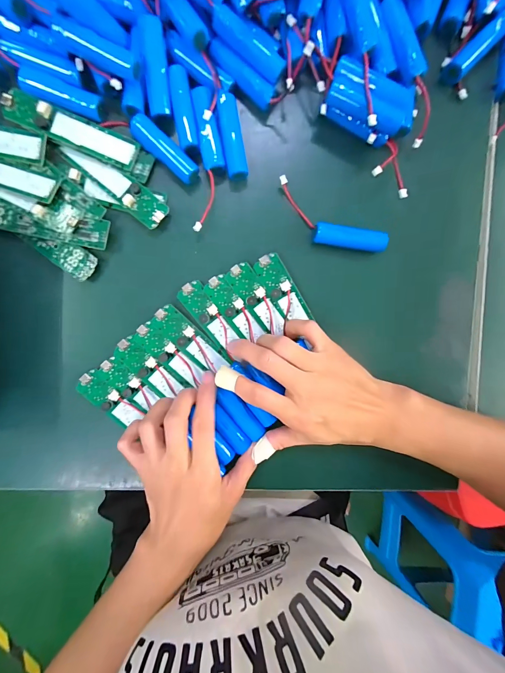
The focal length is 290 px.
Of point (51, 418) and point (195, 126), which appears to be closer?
point (195, 126)

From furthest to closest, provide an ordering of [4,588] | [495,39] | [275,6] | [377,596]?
[4,588]
[495,39]
[275,6]
[377,596]

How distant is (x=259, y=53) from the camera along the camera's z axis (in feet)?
0.798

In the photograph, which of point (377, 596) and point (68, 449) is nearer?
point (377, 596)

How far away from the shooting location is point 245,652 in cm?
19.0

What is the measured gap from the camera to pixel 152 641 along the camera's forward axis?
205mm

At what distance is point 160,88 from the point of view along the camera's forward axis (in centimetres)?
25.2

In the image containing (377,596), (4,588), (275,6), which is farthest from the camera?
(4,588)

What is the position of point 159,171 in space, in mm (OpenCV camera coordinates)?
(-87, -154, 271)

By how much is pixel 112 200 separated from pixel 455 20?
0.348 meters

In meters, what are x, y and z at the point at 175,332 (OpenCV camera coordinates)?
(-0.074, -0.004, 0.280)

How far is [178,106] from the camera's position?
0.256m

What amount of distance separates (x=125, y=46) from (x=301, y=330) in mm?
284

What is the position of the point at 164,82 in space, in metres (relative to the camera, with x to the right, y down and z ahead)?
(-0.076, -0.219, 0.251)

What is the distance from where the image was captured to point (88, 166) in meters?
0.264

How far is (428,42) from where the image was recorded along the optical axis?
0.898ft

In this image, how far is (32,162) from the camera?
258mm

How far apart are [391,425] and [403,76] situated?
0.298 meters

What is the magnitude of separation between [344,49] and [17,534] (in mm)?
1680

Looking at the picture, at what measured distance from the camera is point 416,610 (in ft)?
0.663

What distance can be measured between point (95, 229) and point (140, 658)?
330 mm

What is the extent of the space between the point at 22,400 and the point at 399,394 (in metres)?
0.364

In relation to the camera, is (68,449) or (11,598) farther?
(11,598)
